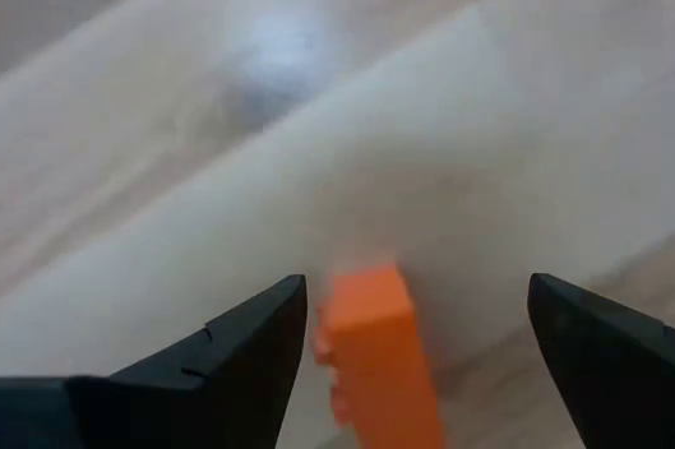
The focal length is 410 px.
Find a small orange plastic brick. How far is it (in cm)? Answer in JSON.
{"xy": [373, 353], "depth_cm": 9.1}
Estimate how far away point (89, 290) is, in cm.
11.4
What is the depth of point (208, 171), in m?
0.11
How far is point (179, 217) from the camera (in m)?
0.11
